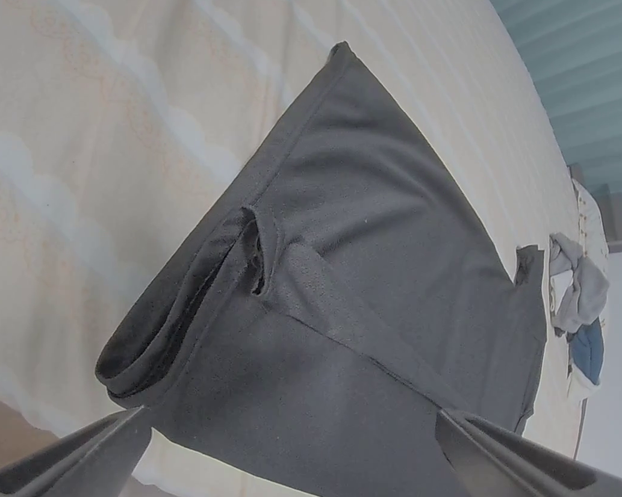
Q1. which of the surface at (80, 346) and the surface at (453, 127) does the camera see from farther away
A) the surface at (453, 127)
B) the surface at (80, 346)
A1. A)

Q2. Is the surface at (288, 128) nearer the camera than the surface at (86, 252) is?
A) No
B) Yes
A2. A)

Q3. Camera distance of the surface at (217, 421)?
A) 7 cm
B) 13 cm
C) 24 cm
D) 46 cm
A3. B)

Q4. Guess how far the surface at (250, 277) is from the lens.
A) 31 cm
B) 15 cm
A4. B)

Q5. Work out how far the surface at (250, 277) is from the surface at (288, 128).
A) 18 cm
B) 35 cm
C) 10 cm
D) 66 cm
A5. C)

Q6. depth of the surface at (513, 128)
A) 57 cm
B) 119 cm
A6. A)

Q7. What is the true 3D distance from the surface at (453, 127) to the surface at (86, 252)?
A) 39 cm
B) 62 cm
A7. A)

